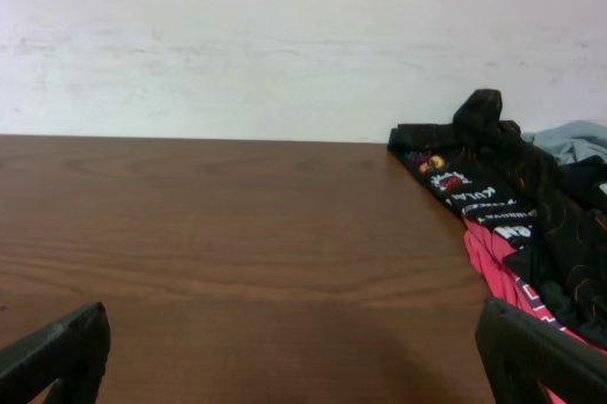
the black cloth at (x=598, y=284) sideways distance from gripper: right 23.3 centimeters
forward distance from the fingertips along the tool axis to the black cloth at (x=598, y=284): 15.8 centimeters
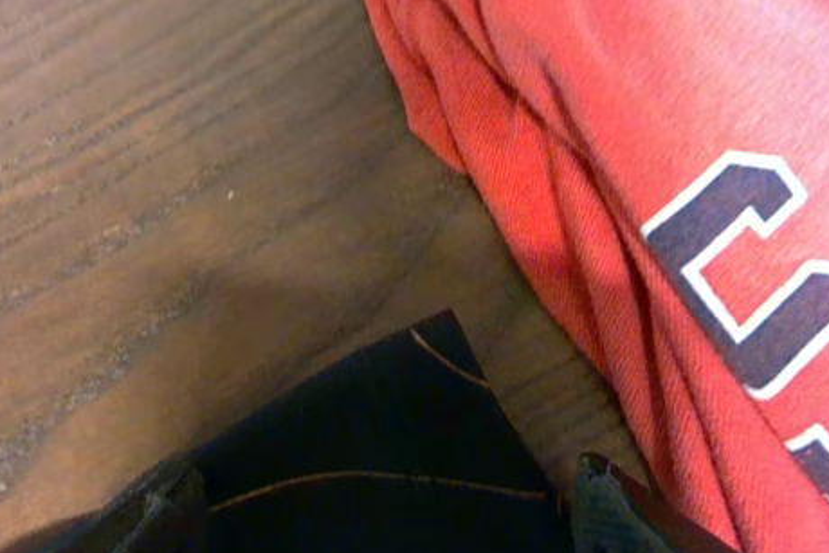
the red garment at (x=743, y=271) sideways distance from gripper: right 5.3 centimeters
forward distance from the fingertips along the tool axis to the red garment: 0.8 centimeters
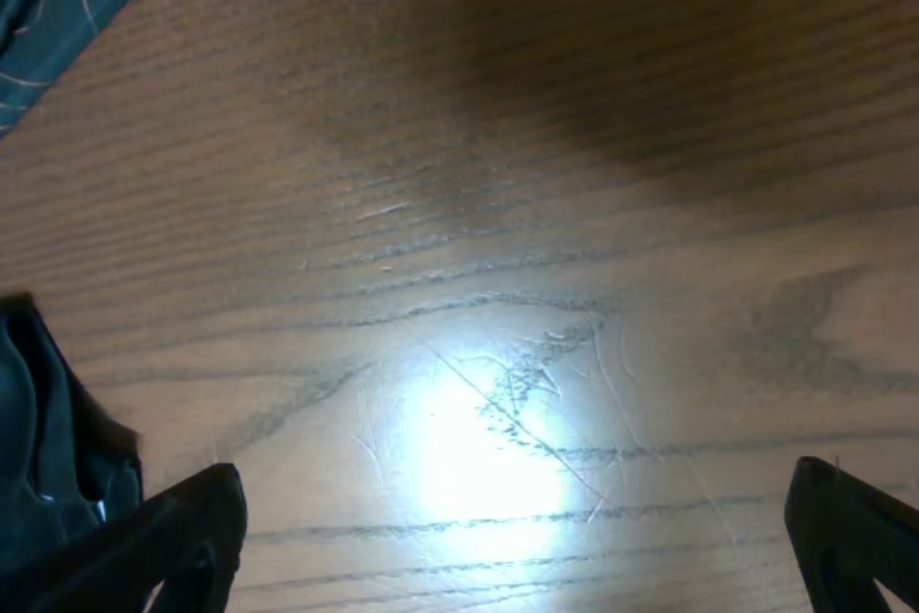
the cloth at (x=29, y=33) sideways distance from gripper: left 14.4 centimeters
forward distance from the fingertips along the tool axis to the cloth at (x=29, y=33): 11.0 centimeters
